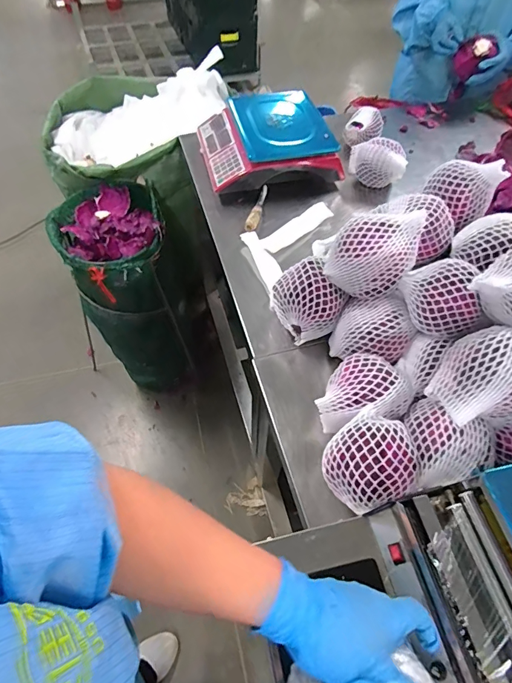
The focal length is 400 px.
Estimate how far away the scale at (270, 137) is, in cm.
104.6
